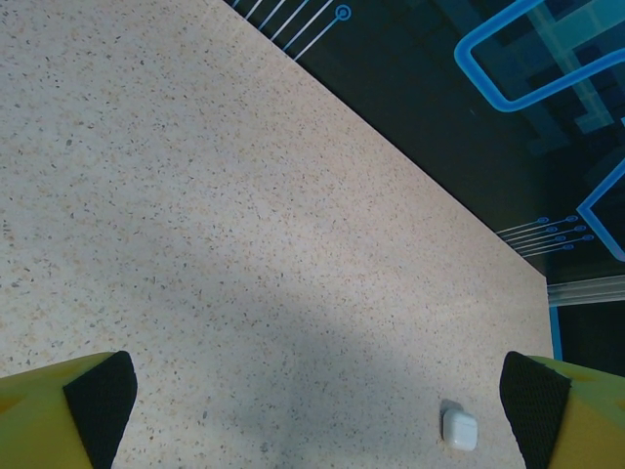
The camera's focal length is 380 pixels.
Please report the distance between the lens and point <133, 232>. Looks like 299 millimetres.
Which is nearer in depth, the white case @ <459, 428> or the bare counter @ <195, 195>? It looks like the bare counter is nearer.
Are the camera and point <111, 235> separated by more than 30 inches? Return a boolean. false
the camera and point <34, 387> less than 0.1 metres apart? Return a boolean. true
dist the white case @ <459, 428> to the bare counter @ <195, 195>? About 420 millimetres, straight-line.
